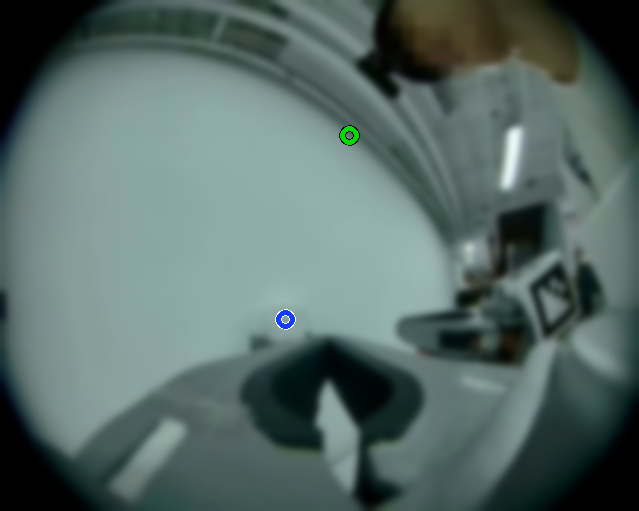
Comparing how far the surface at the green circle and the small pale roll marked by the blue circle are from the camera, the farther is the surface at the green circle.
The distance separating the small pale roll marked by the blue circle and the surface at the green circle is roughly 127 centimetres.
